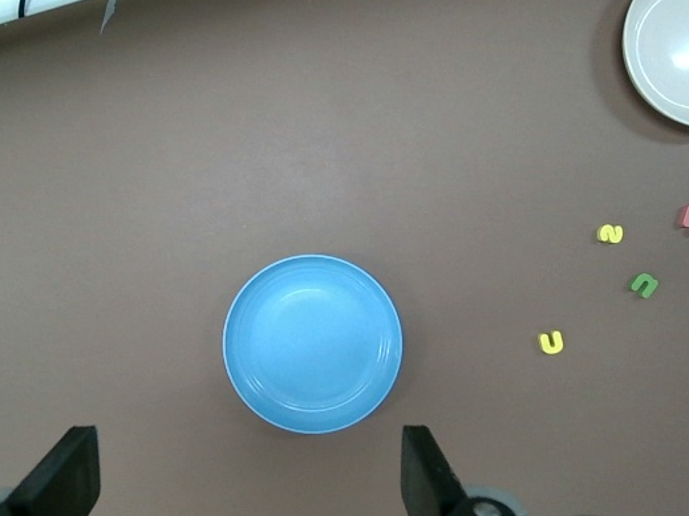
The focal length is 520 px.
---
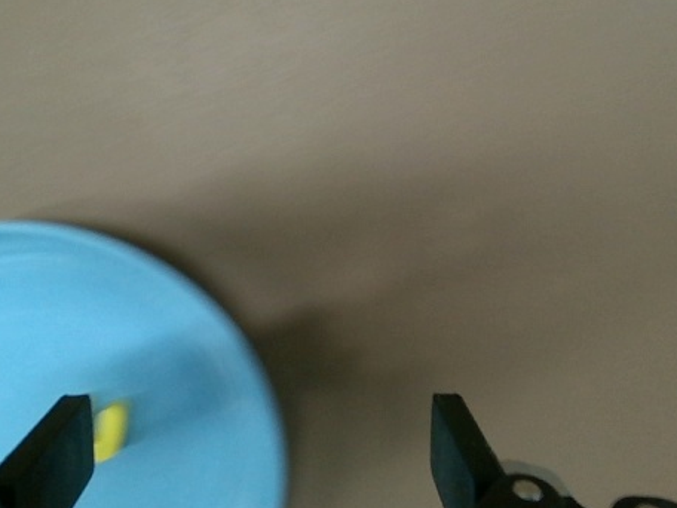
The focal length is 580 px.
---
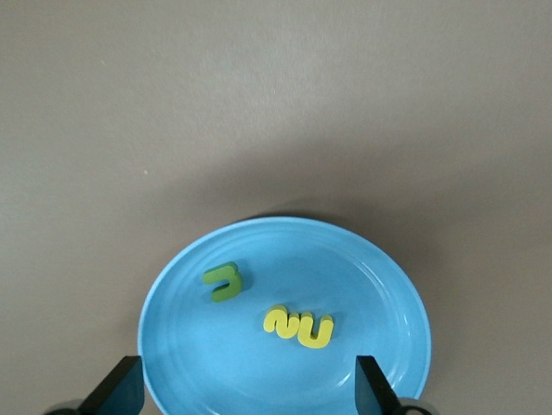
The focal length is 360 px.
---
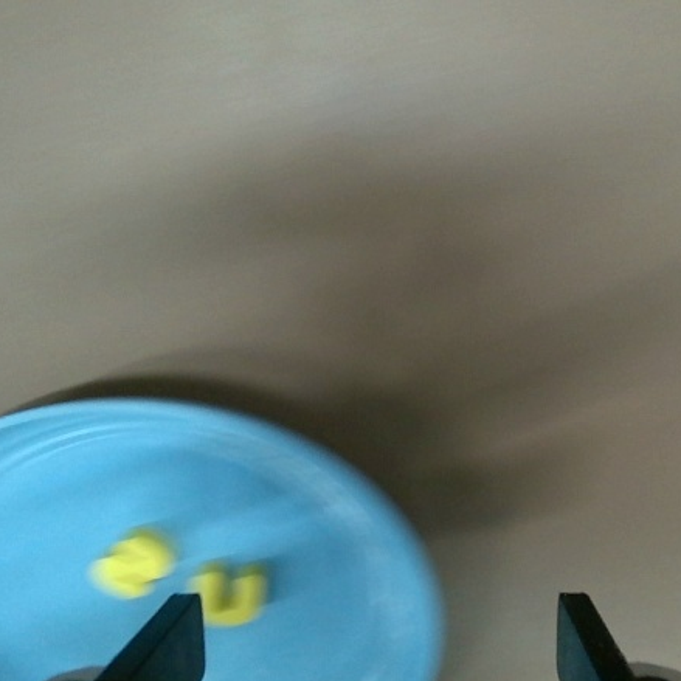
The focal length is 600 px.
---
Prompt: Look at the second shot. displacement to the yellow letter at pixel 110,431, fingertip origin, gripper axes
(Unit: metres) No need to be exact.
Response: 0.07 m to the left, 0.04 m down, 0.06 m forward

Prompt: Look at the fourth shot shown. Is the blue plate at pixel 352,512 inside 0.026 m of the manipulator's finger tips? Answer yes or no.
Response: no

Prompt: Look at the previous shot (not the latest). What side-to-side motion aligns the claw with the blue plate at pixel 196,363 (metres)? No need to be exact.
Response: 0.05 m to the left

